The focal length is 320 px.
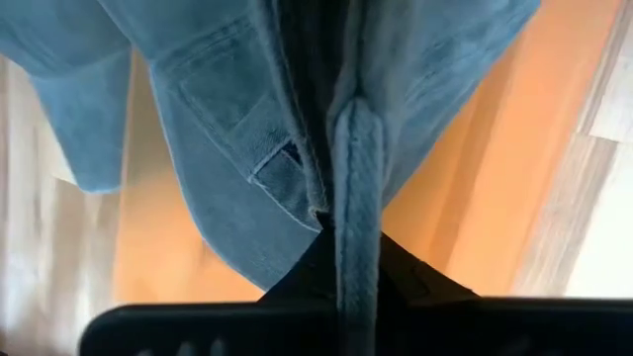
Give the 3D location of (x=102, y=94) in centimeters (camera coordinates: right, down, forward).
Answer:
(-14.9, -5.8, 21.8)

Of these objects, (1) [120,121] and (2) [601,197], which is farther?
(1) [120,121]

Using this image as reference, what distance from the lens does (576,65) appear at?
0.155m

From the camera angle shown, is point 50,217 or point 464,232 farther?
point 50,217

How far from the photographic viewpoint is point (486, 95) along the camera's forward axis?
168mm

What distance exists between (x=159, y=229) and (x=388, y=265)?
8.66 inches

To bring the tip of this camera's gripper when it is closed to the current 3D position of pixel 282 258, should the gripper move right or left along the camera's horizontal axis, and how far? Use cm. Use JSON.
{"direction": "left", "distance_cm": 2.8}

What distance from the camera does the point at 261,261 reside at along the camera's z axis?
0.510 ft

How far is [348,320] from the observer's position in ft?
0.204

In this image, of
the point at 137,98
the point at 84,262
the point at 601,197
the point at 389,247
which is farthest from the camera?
the point at 84,262

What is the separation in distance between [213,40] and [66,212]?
236mm

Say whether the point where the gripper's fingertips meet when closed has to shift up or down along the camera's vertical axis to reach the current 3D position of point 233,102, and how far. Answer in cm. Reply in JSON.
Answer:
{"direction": "up", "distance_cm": 5.0}

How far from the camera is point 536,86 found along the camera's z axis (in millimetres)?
160

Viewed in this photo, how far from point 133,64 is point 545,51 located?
0.809ft

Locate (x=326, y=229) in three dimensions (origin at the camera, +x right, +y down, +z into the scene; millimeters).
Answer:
(2, 15, 96)

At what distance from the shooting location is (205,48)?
13.1cm

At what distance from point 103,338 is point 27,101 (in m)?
0.324

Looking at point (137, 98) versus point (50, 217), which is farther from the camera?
point (50, 217)

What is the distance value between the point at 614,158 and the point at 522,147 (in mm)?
41

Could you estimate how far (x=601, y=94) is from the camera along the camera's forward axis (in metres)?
0.154

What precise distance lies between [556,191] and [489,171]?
0.034 meters

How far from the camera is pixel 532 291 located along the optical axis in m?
0.175

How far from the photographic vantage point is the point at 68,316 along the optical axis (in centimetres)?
28.8

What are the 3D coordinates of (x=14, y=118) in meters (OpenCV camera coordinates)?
(-0.258, -0.052, 0.269)

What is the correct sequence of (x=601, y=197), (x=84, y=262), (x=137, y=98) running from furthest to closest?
(x=84, y=262)
(x=137, y=98)
(x=601, y=197)

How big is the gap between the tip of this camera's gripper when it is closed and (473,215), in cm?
10.1

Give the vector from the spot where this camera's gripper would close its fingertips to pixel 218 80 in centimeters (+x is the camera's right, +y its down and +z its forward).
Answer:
(-5.2, -5.9, 2.2)
